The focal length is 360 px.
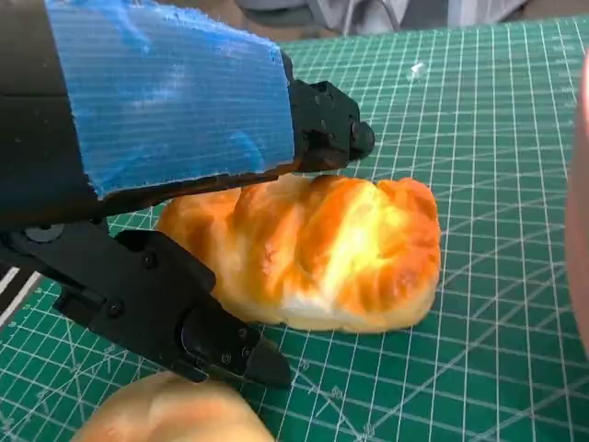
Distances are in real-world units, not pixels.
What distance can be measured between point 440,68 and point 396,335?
0.630 ft

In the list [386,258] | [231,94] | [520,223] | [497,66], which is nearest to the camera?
[231,94]

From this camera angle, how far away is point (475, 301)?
14.0cm

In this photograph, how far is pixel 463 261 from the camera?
152 mm

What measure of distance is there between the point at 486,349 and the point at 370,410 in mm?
47

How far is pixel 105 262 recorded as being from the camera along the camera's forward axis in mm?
74

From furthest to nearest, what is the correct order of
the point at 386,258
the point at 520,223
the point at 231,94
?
1. the point at 520,223
2. the point at 386,258
3. the point at 231,94

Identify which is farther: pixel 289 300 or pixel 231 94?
pixel 289 300

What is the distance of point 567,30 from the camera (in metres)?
0.238

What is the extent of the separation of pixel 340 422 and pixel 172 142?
11.1cm

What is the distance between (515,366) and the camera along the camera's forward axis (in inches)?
4.84

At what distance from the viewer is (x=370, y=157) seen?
205mm

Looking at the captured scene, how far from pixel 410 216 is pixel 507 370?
6.2cm

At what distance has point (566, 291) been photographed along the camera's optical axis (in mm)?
134

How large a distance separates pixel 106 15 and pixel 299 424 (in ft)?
0.426

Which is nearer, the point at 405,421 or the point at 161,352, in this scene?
the point at 161,352

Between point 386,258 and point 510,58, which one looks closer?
point 386,258

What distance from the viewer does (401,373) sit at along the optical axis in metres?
0.130

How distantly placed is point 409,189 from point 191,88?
92mm

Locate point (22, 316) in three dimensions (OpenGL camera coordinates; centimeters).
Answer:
(-14.4, -4.9, -19.0)

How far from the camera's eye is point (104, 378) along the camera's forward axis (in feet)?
0.511

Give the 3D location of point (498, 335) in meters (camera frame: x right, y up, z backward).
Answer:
(0.075, -0.041, -0.130)

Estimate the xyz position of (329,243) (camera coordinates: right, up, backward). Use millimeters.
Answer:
(12, -7, -120)
